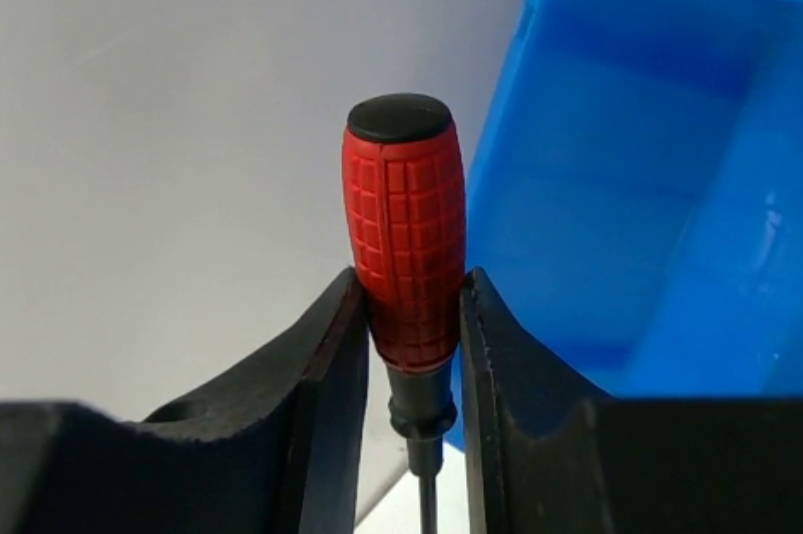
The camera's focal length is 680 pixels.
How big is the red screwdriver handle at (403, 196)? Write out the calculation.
Physical span ~ 5.7 cm
Edges: (397, 94), (416, 373)
Span in pixels = sqrt((416 - 397)**2 + (373 - 94)**2) = 280 px
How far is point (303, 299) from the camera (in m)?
0.327
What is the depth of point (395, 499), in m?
0.511
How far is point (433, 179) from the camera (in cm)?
12.2
